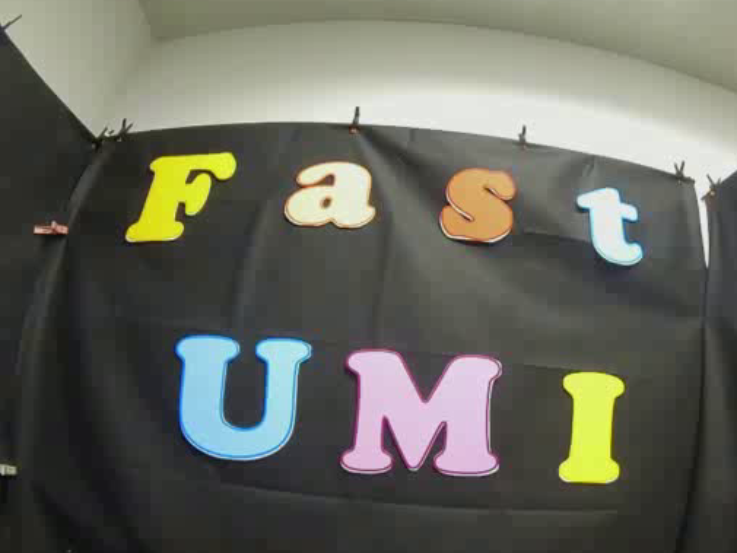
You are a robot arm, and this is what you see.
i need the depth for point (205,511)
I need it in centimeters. The camera is 91.4 centimeters from point (205,511).
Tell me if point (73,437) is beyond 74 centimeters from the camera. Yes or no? Yes.
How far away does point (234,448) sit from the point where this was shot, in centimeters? About 98.2 centimeters.
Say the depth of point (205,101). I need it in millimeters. It's 1822 millimeters away.
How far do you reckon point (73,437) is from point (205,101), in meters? Roughly 1.513 meters in a straight line.
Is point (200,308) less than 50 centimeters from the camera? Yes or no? No.
